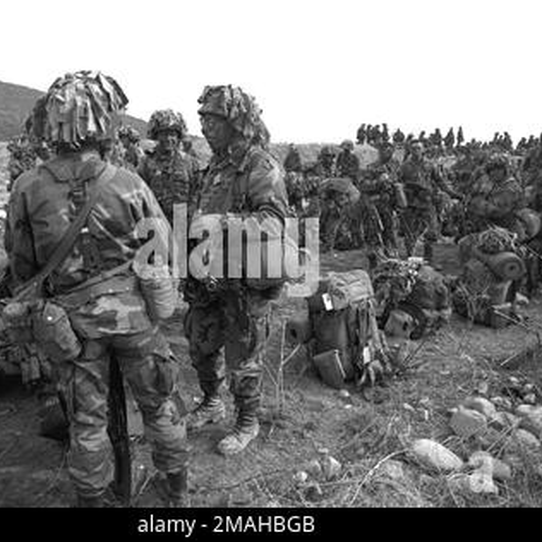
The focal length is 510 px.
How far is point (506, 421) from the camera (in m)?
3.807
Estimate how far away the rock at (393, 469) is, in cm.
320.7
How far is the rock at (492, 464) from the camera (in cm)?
324.8
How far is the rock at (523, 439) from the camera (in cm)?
355.5
